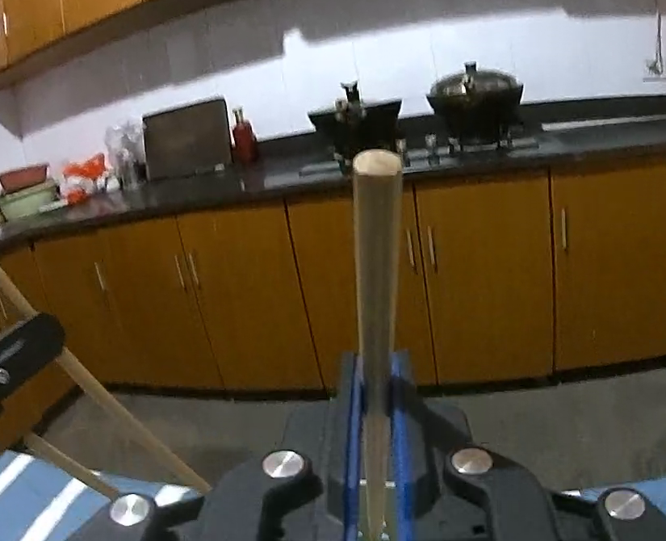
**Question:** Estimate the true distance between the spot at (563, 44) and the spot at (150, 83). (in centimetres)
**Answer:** Looks like 175.6 centimetres.

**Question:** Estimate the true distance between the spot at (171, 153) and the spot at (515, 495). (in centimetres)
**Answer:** Looks like 217.4 centimetres.

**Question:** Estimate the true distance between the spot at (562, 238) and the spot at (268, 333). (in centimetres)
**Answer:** Looks like 97.3 centimetres.

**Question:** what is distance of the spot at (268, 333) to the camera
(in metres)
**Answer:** Roughly 1.635 metres.

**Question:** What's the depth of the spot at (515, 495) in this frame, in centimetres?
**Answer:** About 7.0 centimetres from the camera.

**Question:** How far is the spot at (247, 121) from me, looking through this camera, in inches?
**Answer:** Roughly 77.8 inches.

